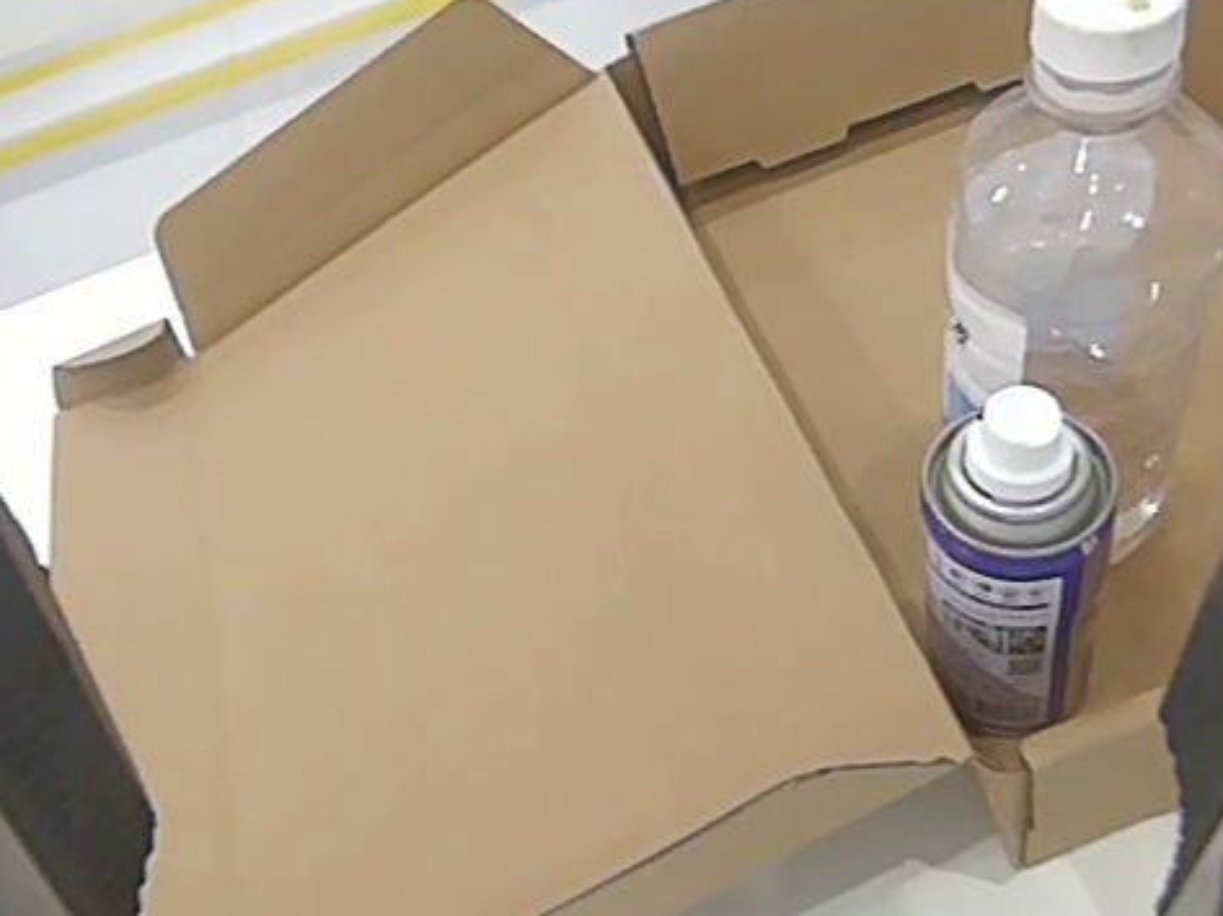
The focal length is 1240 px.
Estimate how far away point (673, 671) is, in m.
0.32
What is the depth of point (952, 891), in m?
0.32
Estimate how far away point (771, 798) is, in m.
0.25
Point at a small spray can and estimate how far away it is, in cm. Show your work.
Location: (1017, 487)
Opposite edges: (926, 560), (1105, 560)
Span in pixels = 1105 - 926 = 179 px
Real span ~ 4.0 cm
Distance = focal length * real span / span in pixels = 1240 * 4.0 / 179 = 27.7 cm
